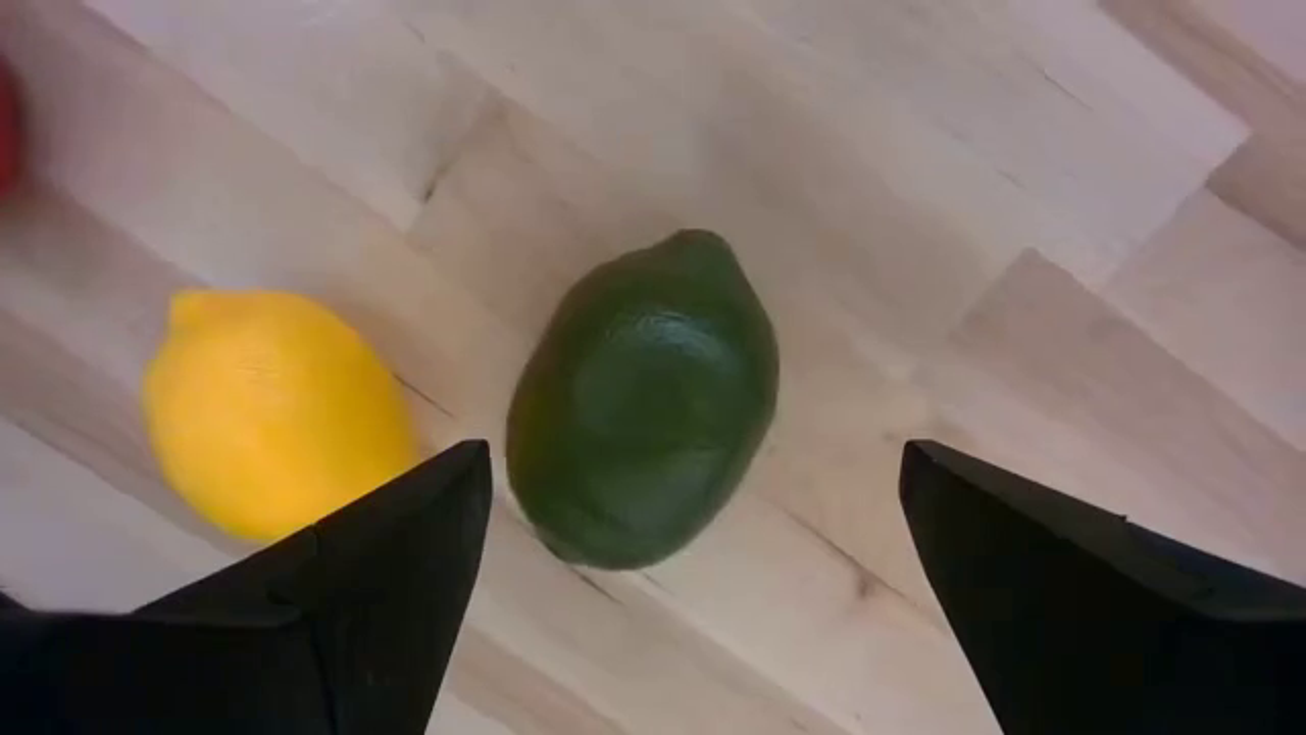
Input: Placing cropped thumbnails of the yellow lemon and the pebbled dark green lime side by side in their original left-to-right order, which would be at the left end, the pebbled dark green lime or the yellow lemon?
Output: the yellow lemon
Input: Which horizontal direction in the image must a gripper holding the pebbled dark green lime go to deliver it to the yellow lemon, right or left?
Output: left
